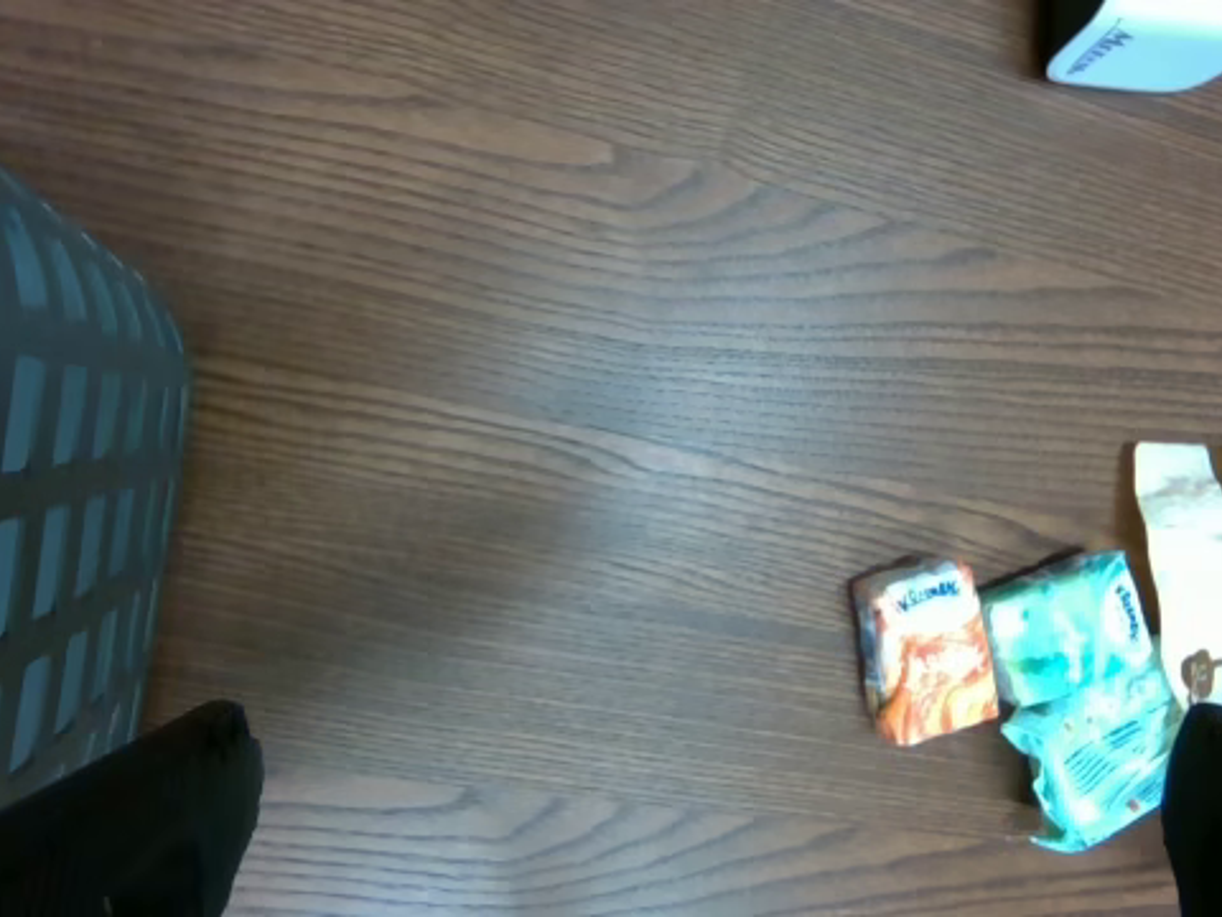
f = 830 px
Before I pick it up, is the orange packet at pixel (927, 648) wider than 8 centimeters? no
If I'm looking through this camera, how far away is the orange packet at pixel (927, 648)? 36.3 centimeters
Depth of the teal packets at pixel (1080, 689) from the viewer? 38.0 centimeters
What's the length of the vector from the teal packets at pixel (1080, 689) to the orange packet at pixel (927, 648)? 8.2 centimeters
